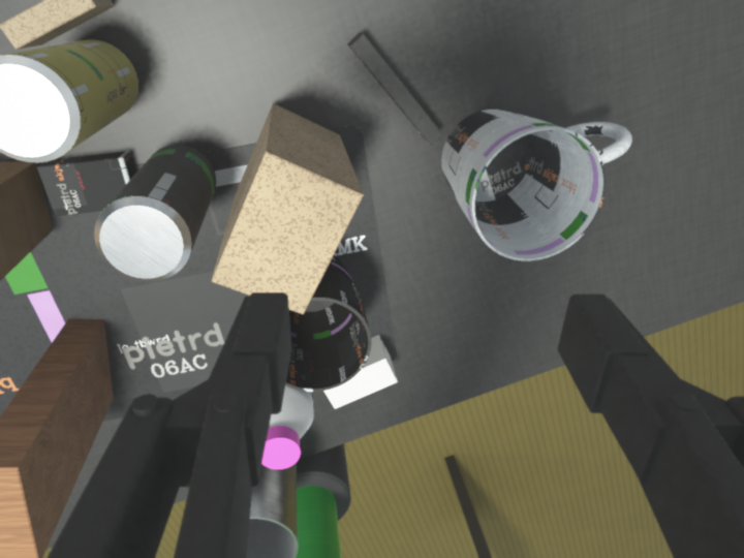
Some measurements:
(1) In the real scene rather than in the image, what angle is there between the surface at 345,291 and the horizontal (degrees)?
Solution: 89
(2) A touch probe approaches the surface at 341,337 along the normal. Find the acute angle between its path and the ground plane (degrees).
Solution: 4
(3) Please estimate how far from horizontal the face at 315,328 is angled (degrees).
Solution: 82
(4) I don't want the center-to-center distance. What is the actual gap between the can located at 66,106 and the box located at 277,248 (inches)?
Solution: 4
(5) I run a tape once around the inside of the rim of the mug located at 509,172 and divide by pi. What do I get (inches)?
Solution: 3
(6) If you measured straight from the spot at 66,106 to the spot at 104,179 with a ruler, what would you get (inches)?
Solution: 5
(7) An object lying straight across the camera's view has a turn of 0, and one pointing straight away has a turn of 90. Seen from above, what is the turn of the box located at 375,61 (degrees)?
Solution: 49
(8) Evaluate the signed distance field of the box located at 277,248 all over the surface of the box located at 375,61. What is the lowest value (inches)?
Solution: 2
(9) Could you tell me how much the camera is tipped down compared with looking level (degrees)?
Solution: 62
